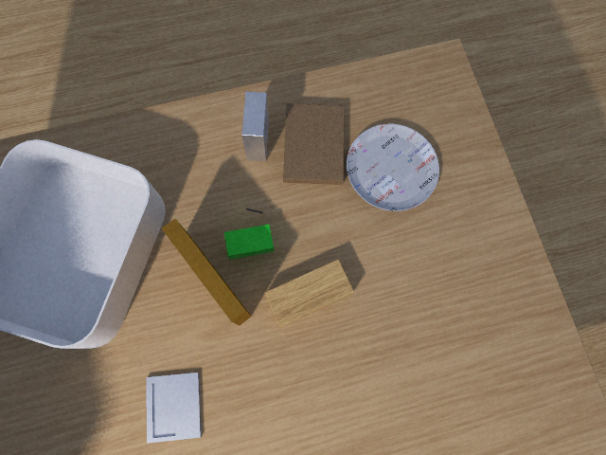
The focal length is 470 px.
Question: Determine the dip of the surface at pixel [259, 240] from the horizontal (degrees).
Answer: around 0°

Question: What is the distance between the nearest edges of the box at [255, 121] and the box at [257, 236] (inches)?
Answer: around 5.5 inches

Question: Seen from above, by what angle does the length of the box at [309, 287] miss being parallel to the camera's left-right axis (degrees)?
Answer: around 25°

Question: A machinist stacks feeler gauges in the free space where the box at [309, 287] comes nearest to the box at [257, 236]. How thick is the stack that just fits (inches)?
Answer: around 2.7 inches

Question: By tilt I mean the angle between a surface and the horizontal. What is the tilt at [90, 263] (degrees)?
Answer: around 0°

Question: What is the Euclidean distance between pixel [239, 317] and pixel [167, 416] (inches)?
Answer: around 9.4 inches

